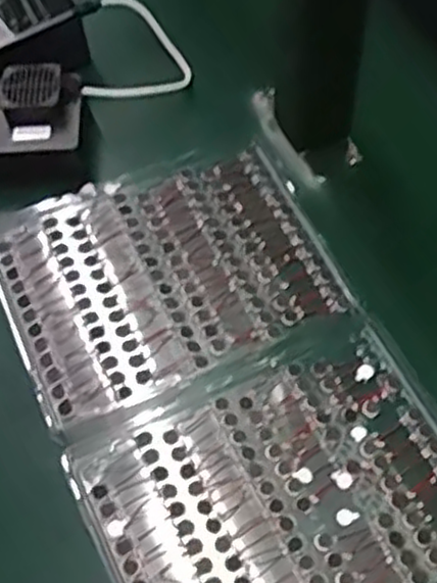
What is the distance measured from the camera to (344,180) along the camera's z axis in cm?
56.2

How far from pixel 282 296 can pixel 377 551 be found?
17.4 centimetres

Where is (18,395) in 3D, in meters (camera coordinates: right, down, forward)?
(-0.129, 0.068, 0.501)

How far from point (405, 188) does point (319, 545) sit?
281 millimetres

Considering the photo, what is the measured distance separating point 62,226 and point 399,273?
25.5 cm

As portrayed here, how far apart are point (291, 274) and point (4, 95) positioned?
0.775 feet

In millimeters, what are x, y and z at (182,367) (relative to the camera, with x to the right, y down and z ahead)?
(-23, 47, 479)

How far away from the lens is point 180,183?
557 mm

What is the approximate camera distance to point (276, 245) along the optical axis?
0.53 meters

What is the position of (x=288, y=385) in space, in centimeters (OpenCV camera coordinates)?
(4.3, 5.7, 46.7)

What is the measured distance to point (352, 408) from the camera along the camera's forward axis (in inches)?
18.04

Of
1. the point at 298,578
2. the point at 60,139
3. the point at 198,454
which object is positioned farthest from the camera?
the point at 60,139

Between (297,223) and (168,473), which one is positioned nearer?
(168,473)

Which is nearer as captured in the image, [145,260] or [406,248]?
[145,260]

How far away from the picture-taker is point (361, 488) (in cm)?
43.2

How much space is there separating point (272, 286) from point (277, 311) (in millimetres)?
19

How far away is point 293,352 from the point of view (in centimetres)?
47.9

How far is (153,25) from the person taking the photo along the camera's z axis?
0.63m

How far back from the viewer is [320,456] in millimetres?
442

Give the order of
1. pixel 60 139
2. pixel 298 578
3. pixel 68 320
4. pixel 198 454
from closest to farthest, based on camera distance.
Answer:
pixel 298 578 < pixel 198 454 < pixel 68 320 < pixel 60 139

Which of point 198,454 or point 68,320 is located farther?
point 68,320

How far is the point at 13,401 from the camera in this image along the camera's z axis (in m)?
0.50

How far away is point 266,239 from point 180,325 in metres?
0.09
